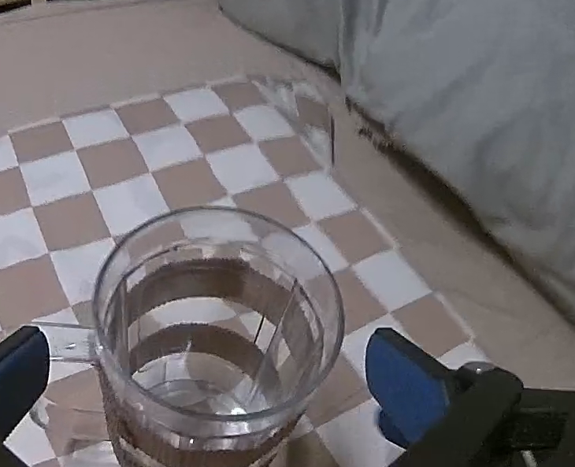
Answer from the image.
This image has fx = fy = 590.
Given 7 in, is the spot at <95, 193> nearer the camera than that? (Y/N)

N

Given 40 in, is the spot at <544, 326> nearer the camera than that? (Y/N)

Y

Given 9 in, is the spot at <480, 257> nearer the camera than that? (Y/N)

N

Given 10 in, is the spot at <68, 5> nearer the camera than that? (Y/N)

N

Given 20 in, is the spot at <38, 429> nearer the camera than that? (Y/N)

Y

